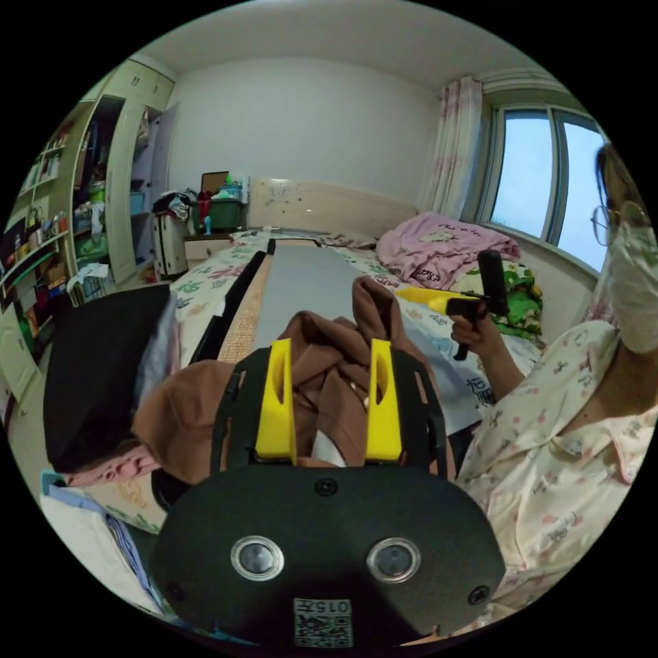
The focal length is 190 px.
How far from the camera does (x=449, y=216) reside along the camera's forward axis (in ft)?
4.532

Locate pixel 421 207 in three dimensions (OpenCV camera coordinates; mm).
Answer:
(1130, -1603, 1929)

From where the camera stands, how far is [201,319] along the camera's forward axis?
431mm

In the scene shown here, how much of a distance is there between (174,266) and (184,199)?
731mm

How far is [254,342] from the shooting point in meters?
0.386

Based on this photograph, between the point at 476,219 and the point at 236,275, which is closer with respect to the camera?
the point at 236,275

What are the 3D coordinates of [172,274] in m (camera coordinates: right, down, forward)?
(-1.766, -0.688, 1.651)

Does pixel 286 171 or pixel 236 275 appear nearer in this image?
pixel 236 275

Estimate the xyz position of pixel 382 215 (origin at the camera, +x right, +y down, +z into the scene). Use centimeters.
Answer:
(62.5, -145.7, 202.0)

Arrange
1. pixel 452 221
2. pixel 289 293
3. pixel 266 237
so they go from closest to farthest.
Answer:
pixel 289 293, pixel 452 221, pixel 266 237

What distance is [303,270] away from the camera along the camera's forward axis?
83.0cm

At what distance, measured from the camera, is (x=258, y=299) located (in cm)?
54.7

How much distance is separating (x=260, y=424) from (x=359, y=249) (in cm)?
181.5

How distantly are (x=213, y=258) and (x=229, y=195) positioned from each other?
3.546ft

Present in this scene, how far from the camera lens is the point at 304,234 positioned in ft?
6.282

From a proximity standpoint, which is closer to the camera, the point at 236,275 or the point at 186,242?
the point at 236,275

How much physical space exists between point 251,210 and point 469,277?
2.179 m

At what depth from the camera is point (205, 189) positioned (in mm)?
1497

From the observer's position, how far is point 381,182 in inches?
71.18

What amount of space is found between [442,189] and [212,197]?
7.477ft

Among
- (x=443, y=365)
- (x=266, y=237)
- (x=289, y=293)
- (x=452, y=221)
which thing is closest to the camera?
(x=443, y=365)

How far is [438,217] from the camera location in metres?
1.225

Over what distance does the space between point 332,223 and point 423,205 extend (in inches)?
45.75
